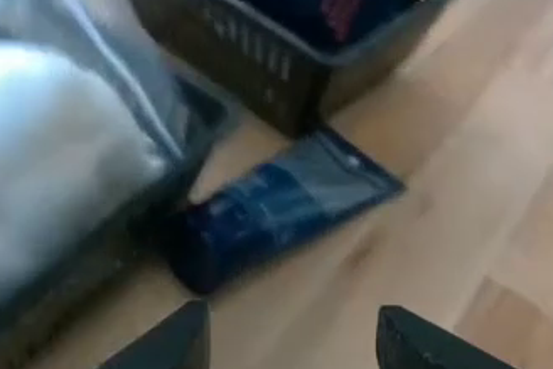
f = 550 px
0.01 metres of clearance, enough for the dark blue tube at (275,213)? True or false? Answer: False.
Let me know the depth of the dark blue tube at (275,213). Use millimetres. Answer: Somewhere near 182 millimetres.
